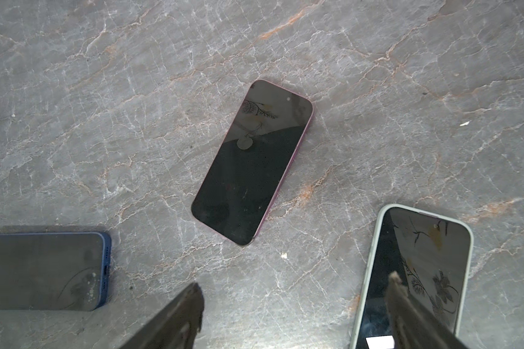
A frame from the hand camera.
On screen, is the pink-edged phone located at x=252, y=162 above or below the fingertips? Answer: above
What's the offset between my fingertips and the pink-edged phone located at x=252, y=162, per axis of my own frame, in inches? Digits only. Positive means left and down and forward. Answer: 1.4, -0.3, 4.9
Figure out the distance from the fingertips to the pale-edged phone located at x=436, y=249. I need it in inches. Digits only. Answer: 5.7
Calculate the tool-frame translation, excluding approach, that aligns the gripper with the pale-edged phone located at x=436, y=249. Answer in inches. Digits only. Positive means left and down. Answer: -4.8, 1.6
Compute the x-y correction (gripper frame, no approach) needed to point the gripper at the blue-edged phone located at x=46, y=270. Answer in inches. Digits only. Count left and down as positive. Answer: 9.7, 3.4
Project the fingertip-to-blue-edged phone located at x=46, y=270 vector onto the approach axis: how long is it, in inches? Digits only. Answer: 3.5
